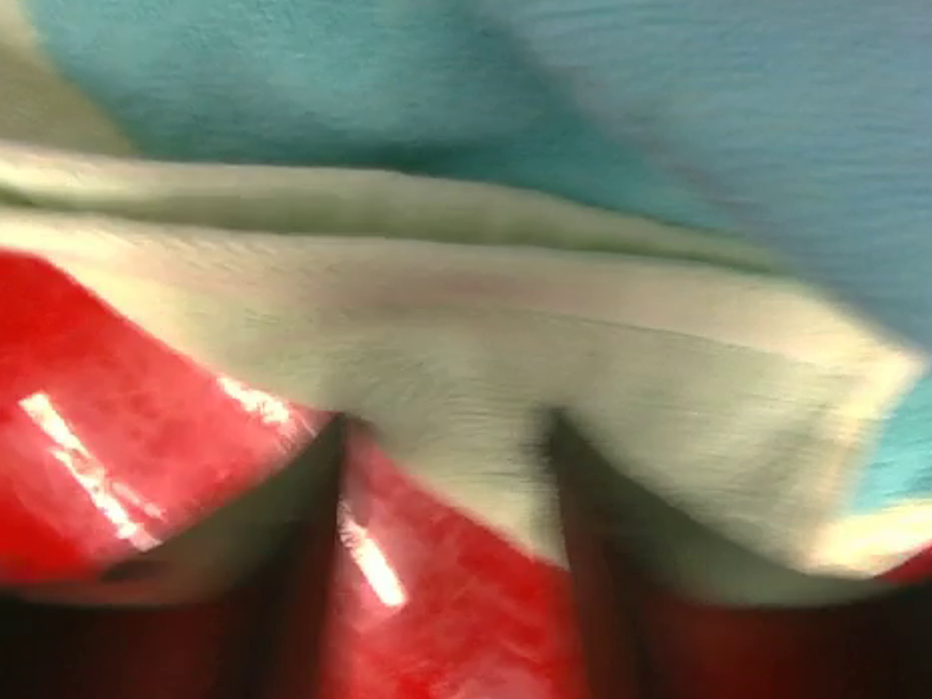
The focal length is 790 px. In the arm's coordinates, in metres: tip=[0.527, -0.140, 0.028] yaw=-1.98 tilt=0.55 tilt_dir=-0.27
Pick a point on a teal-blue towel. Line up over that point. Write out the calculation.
Teal-blue towel: pixel (307, 35)
Where the gripper would land: (447, 425)
Gap right in the picture ≈ -0.017 m
Gap up in the picture ≈ 0.069 m
Picture right, in the arm's axes = (cos(yaw), sin(yaw)) = (cos(-1.98), sin(-1.98)) = (-0.398, -0.917)
Picture up, in the arm's axes = (-sin(yaw), cos(yaw)) = (0.917, -0.398)
Move = gap right × picture right + gap up × picture up = -0.017 × (-0.398, -0.917) + 0.069 × (0.917, -0.398) = (0.070, -0.012) m
New position = tip + move = (0.527, -0.140) + (0.070, -0.012) = (0.597, -0.152) m
Length of the move = √(0.070² + (-0.012)²) = 0.071 m
Already lined up (within 0.02 m)? 0.071 ≥ 0.02, so no
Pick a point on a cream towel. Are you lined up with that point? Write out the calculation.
Cream towel: pixel (470, 333)
Where the gripper would land: (447, 425)
Gap right in the picture ≈ 0.005 m
Gap up in the picture ≈ 0.022 m
Picture right, in the arm's axes = (cos(yaw), sin(yaw)) = (cos(-1.98), sin(-1.98)) = (-0.398, -0.917)
Picture up, in the arm's axes = (-sin(yaw), cos(yaw)) = (0.917, -0.398)
Move = gap right × picture right + gap up × picture up = 0.005 × (-0.398, -0.917) + 0.022 × (0.917, -0.398) = (0.018, -0.013) m
New position = tip + move = (0.527, -0.140) + (0.018, -0.013) = (0.545, -0.153) m
Length of the move = √(0.018² + (-0.013)²) = 0.022 m
Lined up (within 0.02 m)? 0.022 ≥ 0.02, so no
